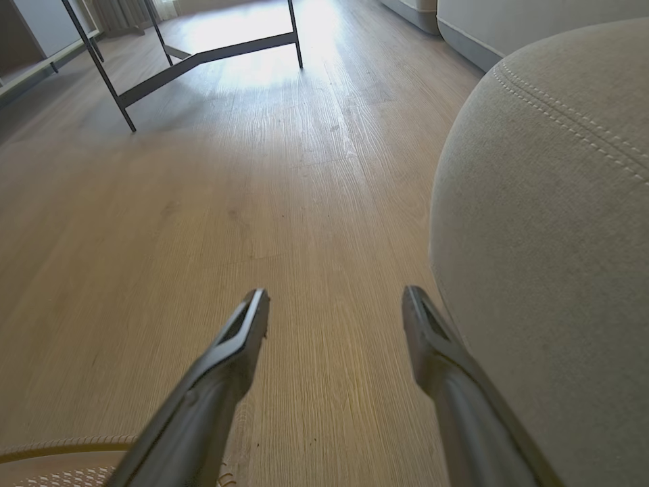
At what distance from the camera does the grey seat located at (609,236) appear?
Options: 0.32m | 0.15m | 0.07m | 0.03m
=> 0.15m
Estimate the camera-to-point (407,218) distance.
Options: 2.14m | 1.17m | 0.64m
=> 0.64m
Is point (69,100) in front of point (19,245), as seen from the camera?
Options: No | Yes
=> No
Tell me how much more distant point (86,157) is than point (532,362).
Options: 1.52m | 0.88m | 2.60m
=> 0.88m
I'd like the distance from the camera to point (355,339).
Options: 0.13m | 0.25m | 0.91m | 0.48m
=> 0.48m
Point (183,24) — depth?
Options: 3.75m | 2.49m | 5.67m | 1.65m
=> 2.49m
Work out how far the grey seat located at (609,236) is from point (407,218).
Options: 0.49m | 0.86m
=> 0.49m
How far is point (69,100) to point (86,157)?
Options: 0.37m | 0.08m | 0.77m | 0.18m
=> 0.77m
